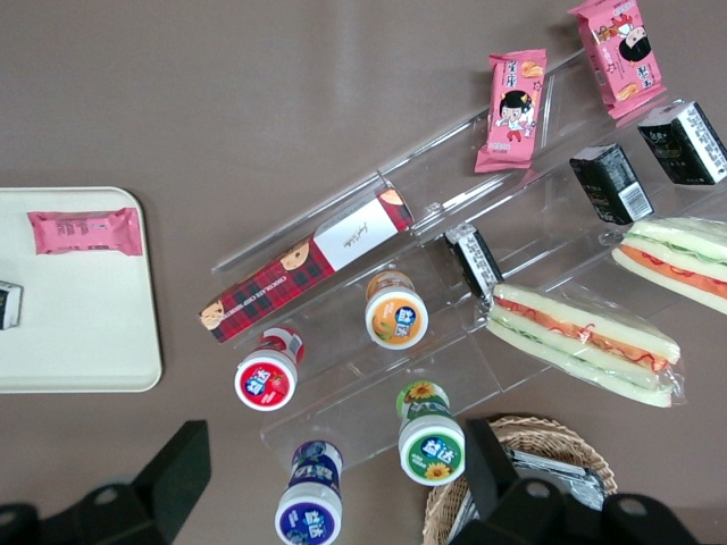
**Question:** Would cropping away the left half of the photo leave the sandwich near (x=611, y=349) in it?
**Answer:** yes

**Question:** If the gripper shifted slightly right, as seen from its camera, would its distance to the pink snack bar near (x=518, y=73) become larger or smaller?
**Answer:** smaller

